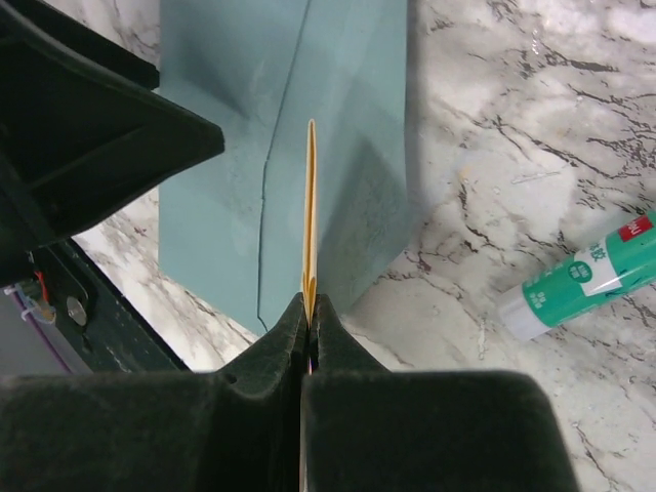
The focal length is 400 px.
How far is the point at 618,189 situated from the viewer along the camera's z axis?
0.439ft

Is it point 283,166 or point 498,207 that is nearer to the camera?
point 498,207

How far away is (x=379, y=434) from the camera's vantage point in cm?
3.1

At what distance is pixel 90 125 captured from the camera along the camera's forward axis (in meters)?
0.14

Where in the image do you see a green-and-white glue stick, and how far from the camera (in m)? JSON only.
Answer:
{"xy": [580, 278], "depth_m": 0.132}

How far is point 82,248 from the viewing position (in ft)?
1.13

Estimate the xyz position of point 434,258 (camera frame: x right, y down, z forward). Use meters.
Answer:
(0.045, 0.004, 0.177)

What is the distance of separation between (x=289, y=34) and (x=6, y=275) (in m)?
0.36

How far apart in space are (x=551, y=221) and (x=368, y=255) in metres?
0.08

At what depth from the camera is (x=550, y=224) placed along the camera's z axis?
0.15 m

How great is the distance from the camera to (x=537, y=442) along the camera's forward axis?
1.19 inches

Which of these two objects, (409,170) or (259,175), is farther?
(259,175)

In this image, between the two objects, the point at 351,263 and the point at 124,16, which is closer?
the point at 351,263

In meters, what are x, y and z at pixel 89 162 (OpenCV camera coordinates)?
(-0.087, -0.031, 0.144)

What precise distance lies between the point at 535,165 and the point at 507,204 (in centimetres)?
1.7

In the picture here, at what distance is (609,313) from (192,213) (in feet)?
0.73

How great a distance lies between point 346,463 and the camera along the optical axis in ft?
0.10

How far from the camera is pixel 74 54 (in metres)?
0.12

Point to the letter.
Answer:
(311,205)
